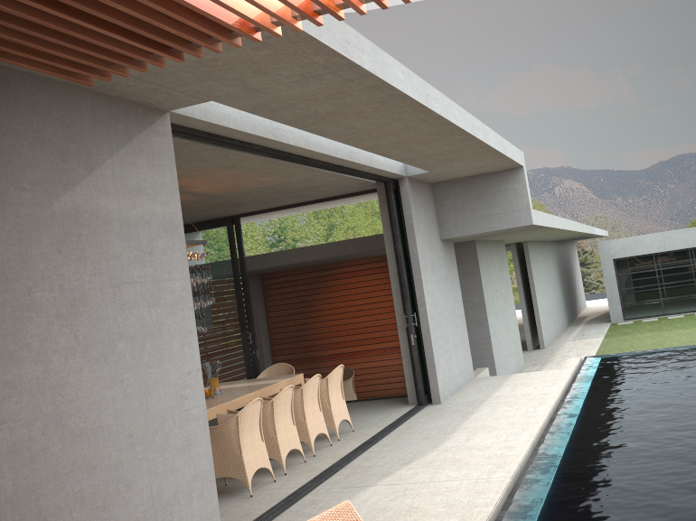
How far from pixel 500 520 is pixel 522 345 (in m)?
18.3

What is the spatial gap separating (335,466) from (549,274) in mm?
18299

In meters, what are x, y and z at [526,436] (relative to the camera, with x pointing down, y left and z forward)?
(1.84, -1.87, 8.42)

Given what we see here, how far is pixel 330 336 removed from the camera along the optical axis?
1681 cm

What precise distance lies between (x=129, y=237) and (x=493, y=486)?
366 centimetres

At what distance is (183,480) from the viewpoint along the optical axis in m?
5.38

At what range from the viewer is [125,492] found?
482 centimetres

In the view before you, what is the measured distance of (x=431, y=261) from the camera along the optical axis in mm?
12075

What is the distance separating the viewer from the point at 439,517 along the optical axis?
6.13 meters

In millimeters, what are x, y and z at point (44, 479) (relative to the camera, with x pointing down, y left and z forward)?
(1123, 1555, 4251)

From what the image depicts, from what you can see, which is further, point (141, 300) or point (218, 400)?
point (218, 400)

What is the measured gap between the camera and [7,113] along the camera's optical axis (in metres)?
4.33

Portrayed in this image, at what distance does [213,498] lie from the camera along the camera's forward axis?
5.68 metres

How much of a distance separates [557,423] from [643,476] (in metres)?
2.48

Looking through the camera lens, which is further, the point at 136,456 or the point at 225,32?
the point at 136,456

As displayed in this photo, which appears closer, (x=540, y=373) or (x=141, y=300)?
(x=141, y=300)

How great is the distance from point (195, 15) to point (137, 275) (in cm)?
214

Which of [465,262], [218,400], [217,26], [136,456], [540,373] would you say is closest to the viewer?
[217,26]

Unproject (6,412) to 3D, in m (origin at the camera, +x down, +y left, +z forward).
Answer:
(0.74, 1.68, 4.07)

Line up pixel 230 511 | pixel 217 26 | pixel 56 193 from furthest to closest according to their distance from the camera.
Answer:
1. pixel 230 511
2. pixel 56 193
3. pixel 217 26

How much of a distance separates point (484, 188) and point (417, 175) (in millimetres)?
1491

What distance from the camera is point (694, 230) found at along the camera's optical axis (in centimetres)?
2586

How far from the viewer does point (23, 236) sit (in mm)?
4327
